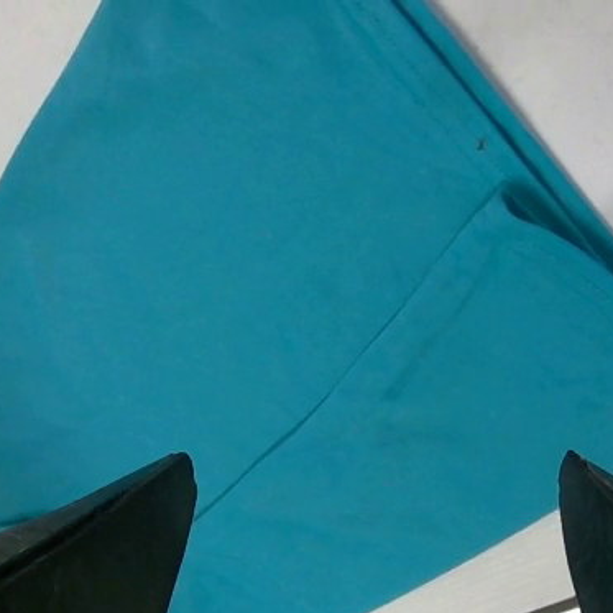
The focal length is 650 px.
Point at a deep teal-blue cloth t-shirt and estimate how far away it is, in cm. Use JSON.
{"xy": [275, 247], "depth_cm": 30.2}
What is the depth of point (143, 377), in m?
0.364
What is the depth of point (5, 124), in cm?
32.5
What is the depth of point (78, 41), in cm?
29.2
